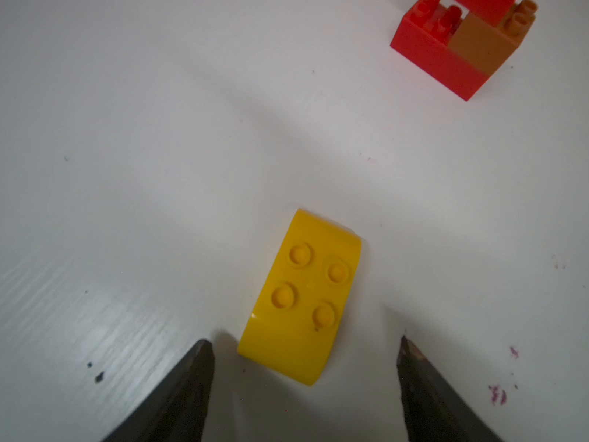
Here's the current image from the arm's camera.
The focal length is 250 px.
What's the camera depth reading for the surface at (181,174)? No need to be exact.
Maybe 12 centimeters.
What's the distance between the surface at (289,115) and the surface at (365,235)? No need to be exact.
Estimated: 8 centimeters.
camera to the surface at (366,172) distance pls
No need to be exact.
14 centimeters from the camera.
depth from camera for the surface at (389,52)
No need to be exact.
The surface at (389,52) sits about 17 centimeters away.
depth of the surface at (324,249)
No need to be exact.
Roughly 10 centimeters.
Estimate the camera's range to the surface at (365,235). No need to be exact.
The depth is 13 centimeters.
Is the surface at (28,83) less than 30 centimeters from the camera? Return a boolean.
true
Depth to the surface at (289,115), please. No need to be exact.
It's 14 centimeters away.
